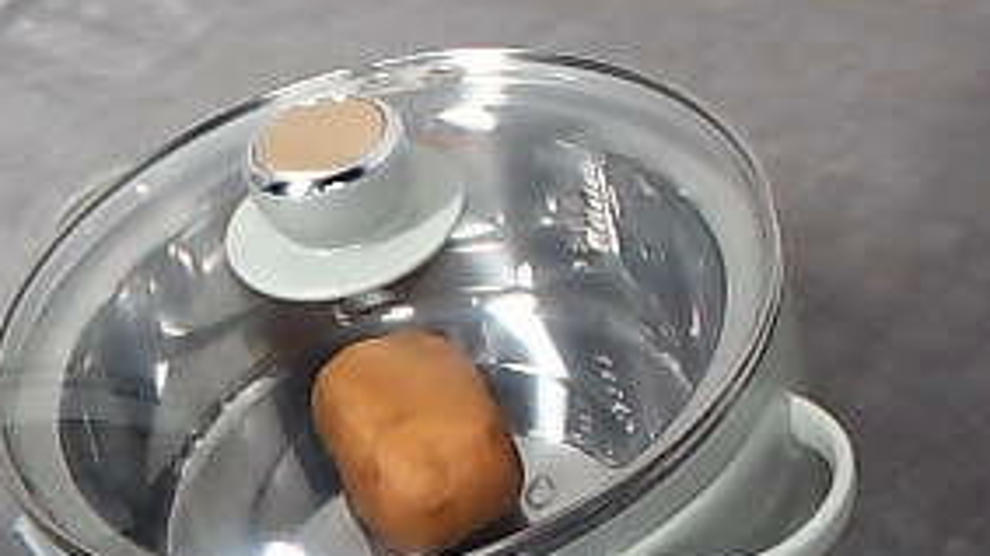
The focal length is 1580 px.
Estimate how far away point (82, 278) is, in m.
0.523
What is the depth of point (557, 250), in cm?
53.6
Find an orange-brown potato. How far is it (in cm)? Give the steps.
Location: (411, 424)
Edges: (340, 472), (495, 406)
Size in pixels = √((495 - 340)² + (472 - 406)²) = 168 px
True size ≈ 5.3 cm
Depth = focal length × true size / size in pixels = 1580 × 5.3 / 168 = 49.8 cm
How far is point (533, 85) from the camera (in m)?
0.520
